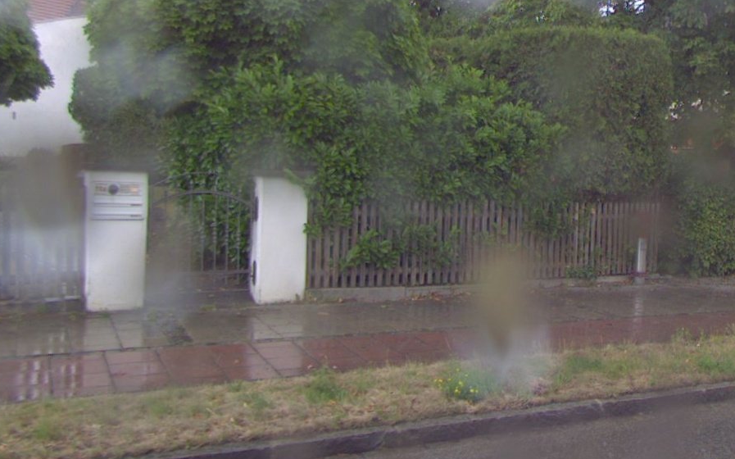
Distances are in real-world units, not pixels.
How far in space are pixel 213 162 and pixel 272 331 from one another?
6.13 feet

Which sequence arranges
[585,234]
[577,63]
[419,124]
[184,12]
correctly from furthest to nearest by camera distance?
1. [585,234]
2. [577,63]
3. [419,124]
4. [184,12]

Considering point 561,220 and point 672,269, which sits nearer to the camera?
point 561,220

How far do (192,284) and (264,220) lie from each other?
112cm

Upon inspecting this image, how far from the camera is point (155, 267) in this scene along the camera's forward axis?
9771 millimetres

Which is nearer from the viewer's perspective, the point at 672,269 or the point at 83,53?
the point at 83,53

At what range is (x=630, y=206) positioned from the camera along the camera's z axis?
36.2 feet

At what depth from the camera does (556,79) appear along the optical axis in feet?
33.7

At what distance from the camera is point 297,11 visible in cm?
850

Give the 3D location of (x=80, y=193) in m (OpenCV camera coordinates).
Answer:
(-2.55, -0.33, 7.99)

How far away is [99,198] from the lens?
8040 mm

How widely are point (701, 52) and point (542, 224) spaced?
136 inches

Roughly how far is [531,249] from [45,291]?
5484mm

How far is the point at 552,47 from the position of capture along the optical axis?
1029 centimetres

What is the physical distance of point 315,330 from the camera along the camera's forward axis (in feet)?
29.2

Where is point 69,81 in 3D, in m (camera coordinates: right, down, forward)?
(-8.07, -3.98, 24.16)

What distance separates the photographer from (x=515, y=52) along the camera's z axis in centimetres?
1075

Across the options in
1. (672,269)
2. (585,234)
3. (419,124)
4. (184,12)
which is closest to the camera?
(184,12)

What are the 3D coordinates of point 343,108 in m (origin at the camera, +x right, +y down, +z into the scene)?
(-0.24, -1.24, 8.79)

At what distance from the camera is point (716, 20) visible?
448 inches

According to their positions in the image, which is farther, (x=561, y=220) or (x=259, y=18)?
(x=561, y=220)

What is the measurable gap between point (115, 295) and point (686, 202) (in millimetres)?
7723

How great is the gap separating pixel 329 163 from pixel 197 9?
197 centimetres
